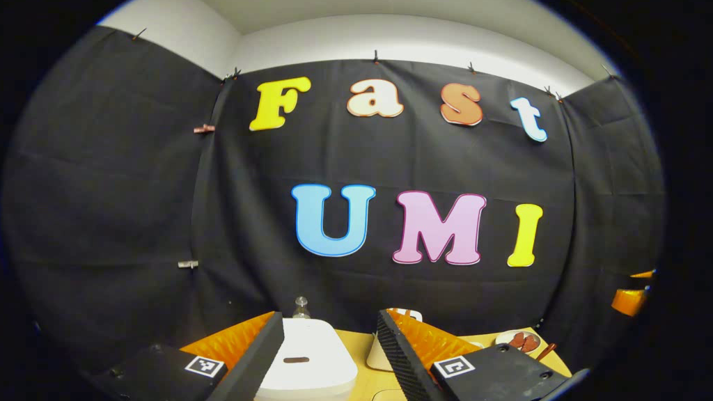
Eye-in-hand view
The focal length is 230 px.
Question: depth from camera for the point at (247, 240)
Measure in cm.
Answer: 85.7 cm

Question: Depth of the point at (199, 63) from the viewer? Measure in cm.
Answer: 78.9 cm

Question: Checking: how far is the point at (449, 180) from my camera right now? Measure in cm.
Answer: 80.2 cm

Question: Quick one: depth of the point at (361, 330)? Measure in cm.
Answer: 80.0 cm

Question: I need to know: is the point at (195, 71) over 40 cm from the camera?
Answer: yes

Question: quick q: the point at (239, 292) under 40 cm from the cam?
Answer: no

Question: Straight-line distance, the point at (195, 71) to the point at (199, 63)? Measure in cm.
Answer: 13.2 cm

